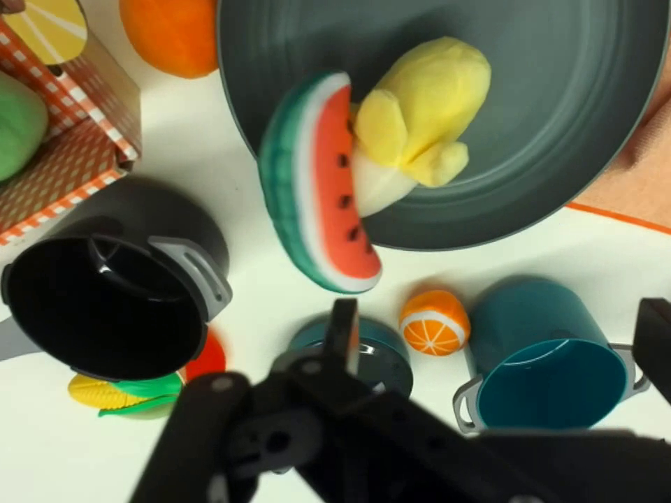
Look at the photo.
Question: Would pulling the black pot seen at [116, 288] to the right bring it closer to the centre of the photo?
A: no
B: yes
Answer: B

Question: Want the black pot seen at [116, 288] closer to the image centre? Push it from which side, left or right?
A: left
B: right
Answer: A

